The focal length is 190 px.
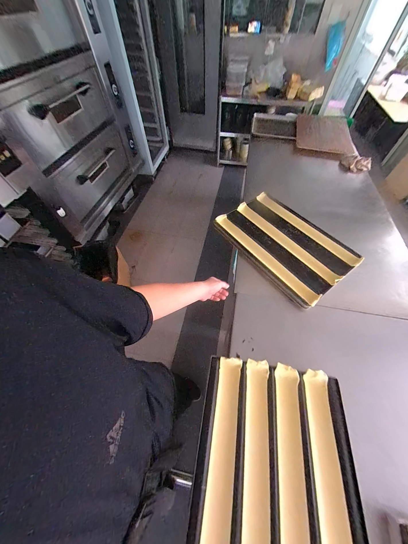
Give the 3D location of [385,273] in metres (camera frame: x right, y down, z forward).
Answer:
(0.850, 0.005, 0.890)

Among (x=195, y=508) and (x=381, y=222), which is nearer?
(x=195, y=508)

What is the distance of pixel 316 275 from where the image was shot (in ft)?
2.671

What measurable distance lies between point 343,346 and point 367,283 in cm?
35.7

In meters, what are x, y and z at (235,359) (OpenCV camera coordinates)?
(0.105, 0.288, 0.621)

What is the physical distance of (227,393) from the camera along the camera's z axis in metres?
0.613

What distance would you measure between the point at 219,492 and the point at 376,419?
545 millimetres

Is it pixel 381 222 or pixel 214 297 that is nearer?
pixel 214 297

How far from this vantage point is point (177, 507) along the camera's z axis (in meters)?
0.512

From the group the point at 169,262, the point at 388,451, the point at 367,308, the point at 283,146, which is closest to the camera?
the point at 388,451

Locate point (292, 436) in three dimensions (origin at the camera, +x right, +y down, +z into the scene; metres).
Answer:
(0.298, 0.556, 0.640)

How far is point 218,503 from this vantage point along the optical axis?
1.675 feet

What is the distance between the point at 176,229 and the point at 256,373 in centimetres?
170.6

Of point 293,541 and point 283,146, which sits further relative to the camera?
point 283,146

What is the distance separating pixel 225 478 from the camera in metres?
0.536

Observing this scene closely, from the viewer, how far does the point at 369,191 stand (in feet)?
4.022

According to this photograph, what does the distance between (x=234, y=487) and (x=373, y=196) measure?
5.262 feet

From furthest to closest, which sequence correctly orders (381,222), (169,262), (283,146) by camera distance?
(169,262) > (283,146) > (381,222)

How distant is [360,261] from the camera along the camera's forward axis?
836 millimetres

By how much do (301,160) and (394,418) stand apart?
1.588 metres

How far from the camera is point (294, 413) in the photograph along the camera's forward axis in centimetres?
64.9

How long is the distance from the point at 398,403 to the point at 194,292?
756mm

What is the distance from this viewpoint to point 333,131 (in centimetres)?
157.6
